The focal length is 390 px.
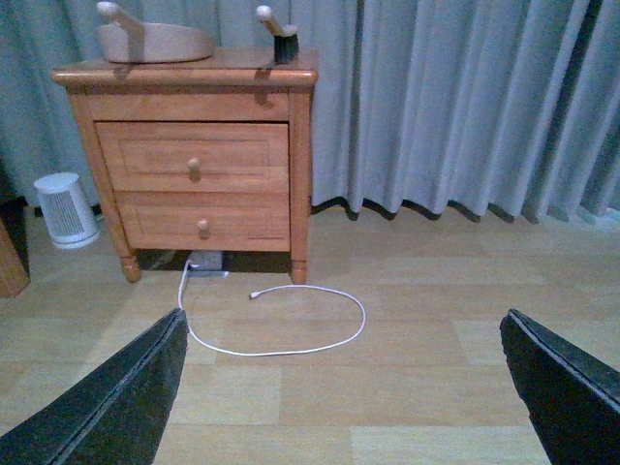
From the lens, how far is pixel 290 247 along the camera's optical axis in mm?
897

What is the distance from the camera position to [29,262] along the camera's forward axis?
1060mm

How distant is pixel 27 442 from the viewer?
6.0cm

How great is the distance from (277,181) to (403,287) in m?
0.42

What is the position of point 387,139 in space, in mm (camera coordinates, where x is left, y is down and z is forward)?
(-213, -266, 1058)

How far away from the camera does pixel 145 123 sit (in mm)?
748

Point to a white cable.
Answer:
[291, 287]

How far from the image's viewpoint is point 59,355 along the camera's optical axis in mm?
778

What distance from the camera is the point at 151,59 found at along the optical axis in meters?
0.75

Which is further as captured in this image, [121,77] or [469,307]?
[469,307]

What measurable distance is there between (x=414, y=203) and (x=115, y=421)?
1.33 meters

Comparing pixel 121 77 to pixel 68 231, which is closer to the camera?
pixel 121 77

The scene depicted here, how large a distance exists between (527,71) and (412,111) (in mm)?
288

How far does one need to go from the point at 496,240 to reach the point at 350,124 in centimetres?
56.1

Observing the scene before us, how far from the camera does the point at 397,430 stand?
651 millimetres

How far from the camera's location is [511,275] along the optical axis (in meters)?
1.01

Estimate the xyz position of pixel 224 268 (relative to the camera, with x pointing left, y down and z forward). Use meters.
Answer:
(0.231, 0.086, 1.037)

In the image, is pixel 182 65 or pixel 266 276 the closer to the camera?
pixel 182 65
